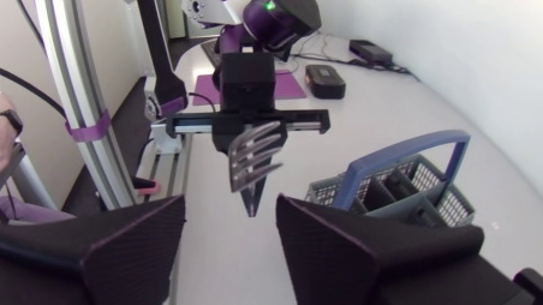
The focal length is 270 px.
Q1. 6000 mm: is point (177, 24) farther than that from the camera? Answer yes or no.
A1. no

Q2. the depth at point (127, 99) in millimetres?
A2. 2357

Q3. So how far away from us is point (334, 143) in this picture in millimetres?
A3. 645

